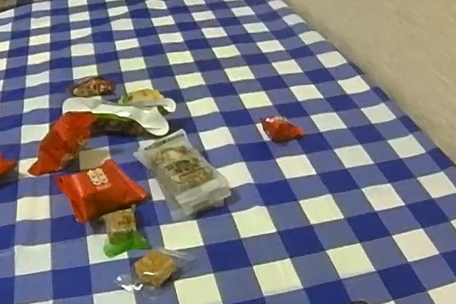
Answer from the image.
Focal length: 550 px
[INFO] width across the small red packet at (104, 190): 4 cm
[INFO] the red wrapper at (68, 133) camera depth: 45 cm
